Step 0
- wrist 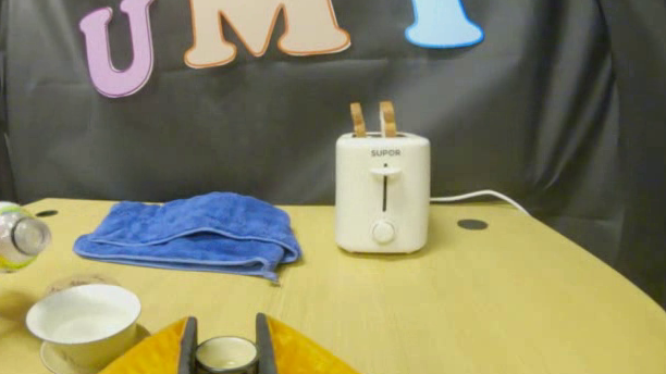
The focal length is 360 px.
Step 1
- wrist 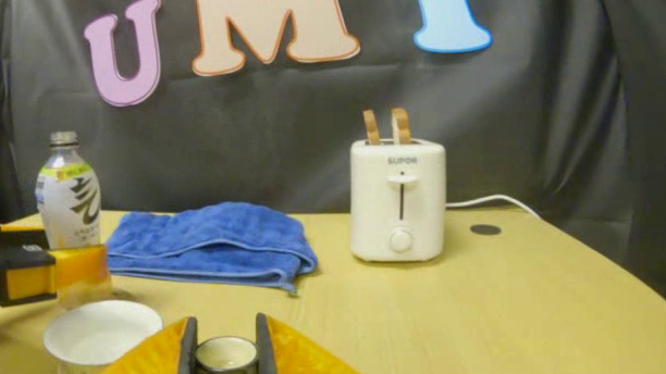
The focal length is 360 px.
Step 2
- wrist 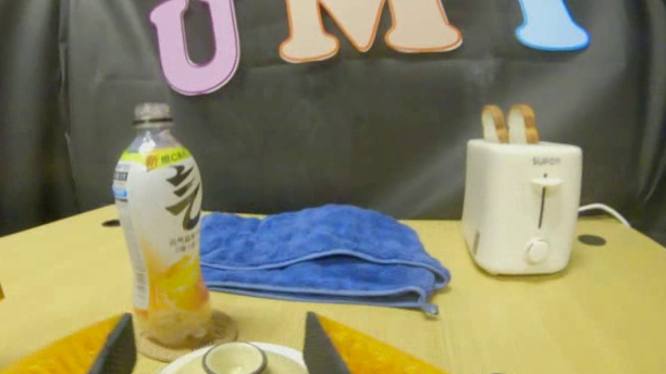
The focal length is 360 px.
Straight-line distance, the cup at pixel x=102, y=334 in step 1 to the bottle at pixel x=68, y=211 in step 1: 13.5 cm.
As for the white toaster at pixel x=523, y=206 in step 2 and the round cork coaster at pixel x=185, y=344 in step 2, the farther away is the white toaster.
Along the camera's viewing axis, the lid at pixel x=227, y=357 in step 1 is 11.1 cm out.
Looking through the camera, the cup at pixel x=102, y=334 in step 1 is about 19.7 cm away.
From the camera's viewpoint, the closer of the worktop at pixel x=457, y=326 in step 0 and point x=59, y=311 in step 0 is point x=59, y=311 in step 0.
